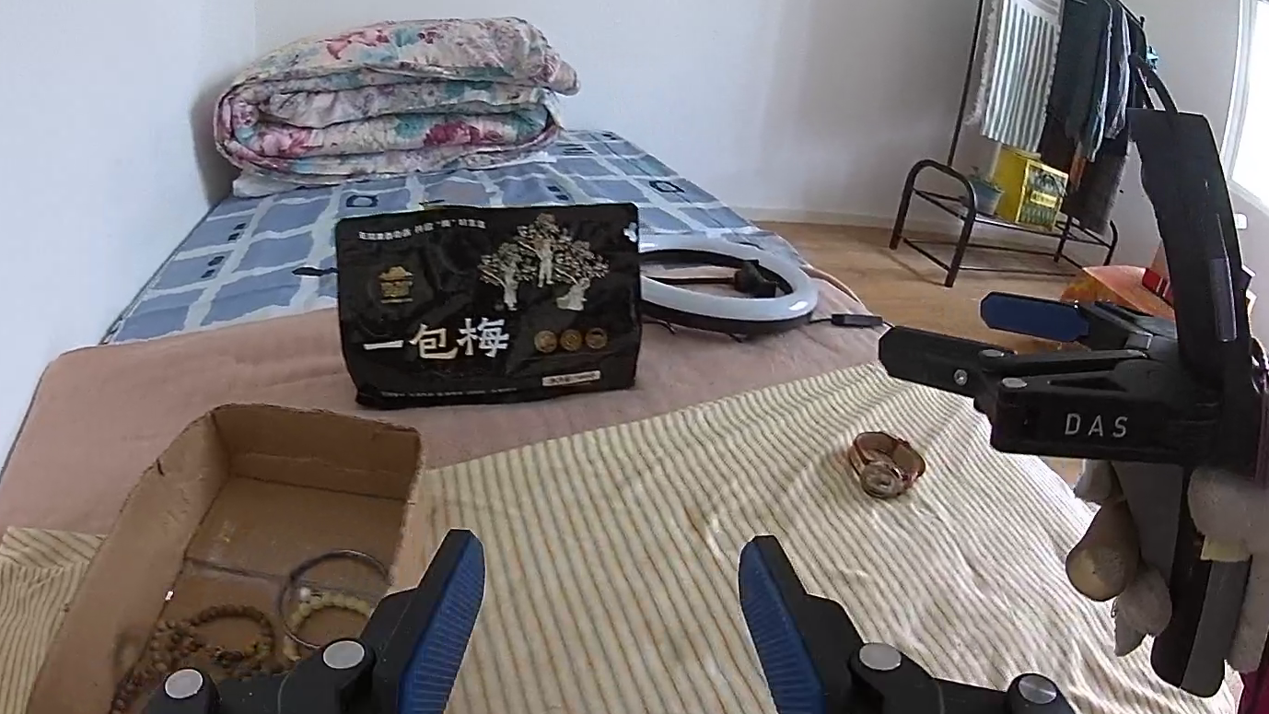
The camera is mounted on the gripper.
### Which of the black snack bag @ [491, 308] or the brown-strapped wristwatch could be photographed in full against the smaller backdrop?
The brown-strapped wristwatch

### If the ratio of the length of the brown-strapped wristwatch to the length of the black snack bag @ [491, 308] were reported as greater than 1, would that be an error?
Yes

